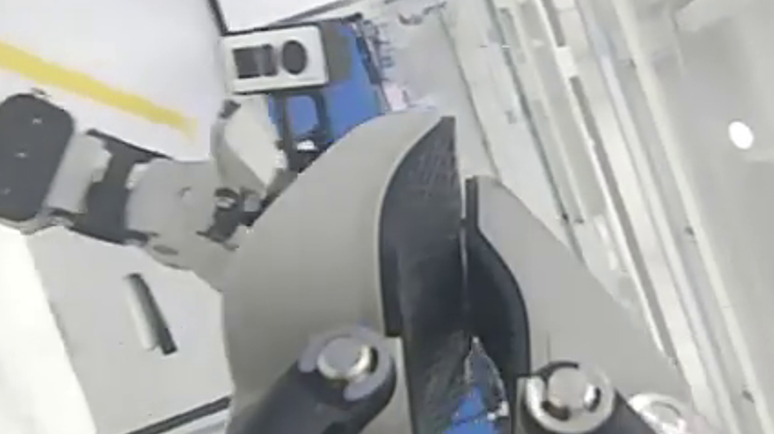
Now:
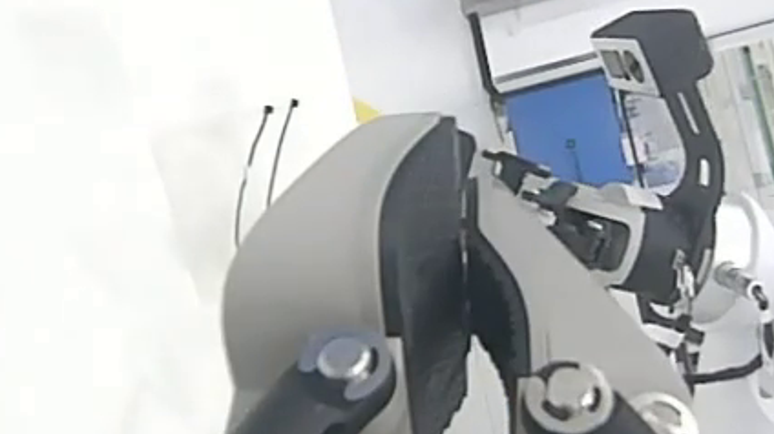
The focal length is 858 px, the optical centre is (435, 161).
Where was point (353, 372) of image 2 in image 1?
on the gripper
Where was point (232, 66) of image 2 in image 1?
out of view
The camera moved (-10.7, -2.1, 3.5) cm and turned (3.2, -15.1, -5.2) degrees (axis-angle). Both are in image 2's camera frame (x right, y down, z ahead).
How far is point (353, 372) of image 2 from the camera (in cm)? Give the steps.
Match in image 1: it moves with the camera, so can't triangulate
Estimated depth ≈ 8.9 cm
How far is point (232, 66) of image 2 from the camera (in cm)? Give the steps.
Match in image 1: out of view, so can't triangulate
Estimated depth ≈ 55.9 cm
